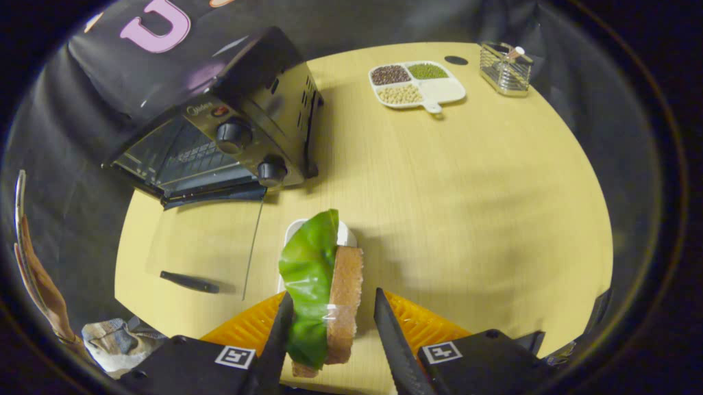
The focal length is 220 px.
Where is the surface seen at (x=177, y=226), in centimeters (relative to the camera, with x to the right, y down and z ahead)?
(-33.9, 6.3, 33.9)

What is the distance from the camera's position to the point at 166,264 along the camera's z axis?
0.304 meters

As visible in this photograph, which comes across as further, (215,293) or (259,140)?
(215,293)

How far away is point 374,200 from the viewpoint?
28.2 cm

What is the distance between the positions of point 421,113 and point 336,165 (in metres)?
0.175

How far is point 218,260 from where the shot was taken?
0.286 metres

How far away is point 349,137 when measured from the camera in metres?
0.339

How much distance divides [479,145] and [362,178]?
7.30 inches

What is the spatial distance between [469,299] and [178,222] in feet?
1.631

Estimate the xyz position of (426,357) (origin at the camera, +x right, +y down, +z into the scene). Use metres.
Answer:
(0.030, 0.067, 0.059)

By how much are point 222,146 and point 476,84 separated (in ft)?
1.501

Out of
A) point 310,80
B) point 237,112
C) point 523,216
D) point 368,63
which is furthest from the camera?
point 368,63

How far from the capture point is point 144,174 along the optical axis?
0.283 m

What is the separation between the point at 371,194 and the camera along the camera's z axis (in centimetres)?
28.6

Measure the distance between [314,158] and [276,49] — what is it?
0.199 metres

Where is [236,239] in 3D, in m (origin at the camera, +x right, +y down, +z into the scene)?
(-0.170, 0.072, 0.296)

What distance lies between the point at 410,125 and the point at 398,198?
0.144 meters

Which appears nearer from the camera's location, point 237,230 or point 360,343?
point 360,343

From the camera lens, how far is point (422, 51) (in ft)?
1.415

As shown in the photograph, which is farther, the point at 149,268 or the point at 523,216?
the point at 149,268

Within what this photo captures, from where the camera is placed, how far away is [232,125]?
17.5cm

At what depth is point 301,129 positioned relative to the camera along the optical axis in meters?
0.292

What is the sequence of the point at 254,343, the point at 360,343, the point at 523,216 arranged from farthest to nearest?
the point at 523,216 > the point at 360,343 > the point at 254,343
